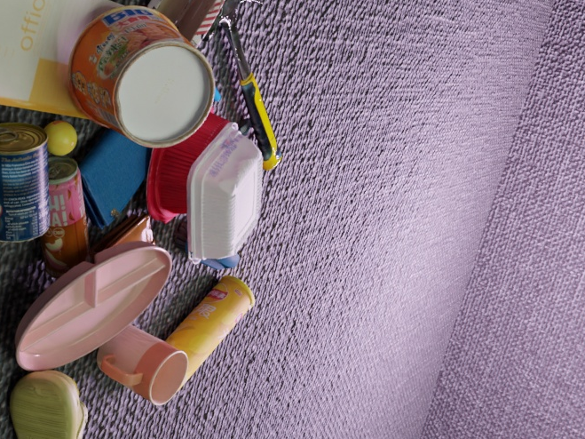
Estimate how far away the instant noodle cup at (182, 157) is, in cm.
113.6
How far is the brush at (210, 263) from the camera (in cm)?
126.6
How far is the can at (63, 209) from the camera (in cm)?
96.8
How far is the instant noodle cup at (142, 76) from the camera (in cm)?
91.3
